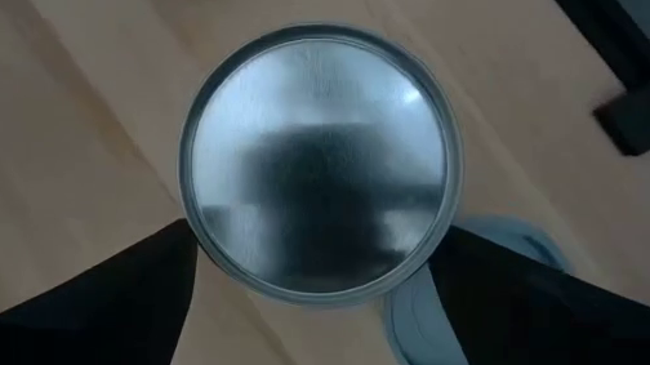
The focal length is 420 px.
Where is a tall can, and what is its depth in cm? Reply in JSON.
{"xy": [319, 164], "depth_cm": 9.3}
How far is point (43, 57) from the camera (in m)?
0.204
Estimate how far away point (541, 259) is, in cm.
13.1
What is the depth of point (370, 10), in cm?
19.3
